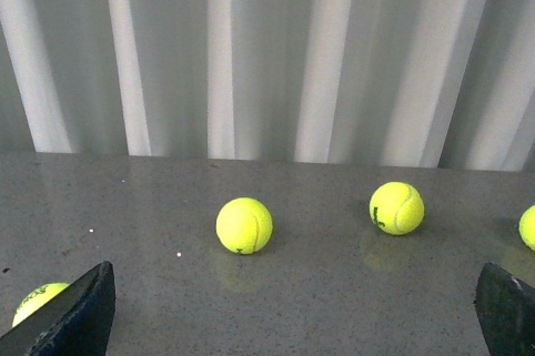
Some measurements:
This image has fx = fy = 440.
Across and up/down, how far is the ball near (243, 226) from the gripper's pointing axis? 1.7 centimetres to the left, 22.3 centimetres down
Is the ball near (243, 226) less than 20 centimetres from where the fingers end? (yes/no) no
